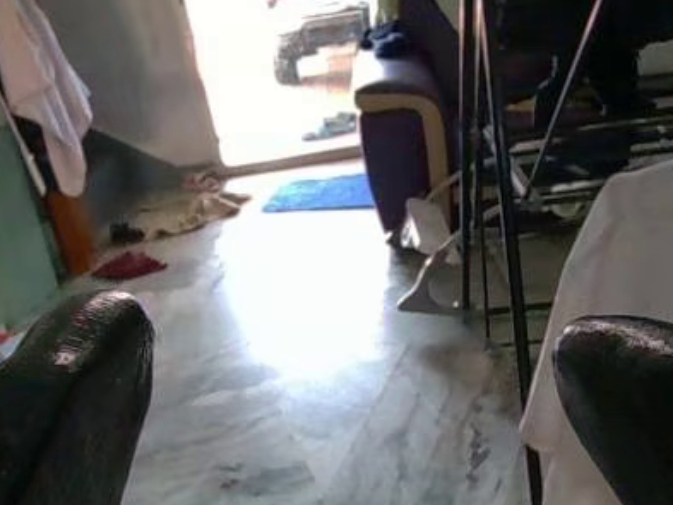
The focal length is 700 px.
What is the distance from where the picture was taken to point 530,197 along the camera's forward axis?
35.39 inches

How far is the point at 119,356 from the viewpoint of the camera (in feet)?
0.266

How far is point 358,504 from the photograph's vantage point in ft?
3.656

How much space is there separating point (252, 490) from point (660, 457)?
3.854ft

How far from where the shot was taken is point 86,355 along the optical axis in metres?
0.076

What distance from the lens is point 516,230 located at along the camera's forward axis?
0.891 meters

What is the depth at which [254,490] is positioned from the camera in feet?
3.849

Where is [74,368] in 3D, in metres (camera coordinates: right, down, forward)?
(-0.028, 0.012, 0.073)

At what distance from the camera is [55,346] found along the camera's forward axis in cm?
7.7

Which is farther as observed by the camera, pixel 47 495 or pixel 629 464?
pixel 629 464

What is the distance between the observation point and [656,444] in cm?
7.9

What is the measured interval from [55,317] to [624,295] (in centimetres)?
37.6

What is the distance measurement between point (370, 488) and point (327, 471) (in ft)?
0.293

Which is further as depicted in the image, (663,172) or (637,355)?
(663,172)

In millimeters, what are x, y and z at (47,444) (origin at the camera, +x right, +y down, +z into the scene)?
(-27, 18, 64)

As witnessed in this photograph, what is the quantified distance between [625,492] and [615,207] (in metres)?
0.353

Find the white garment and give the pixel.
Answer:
(655,279)
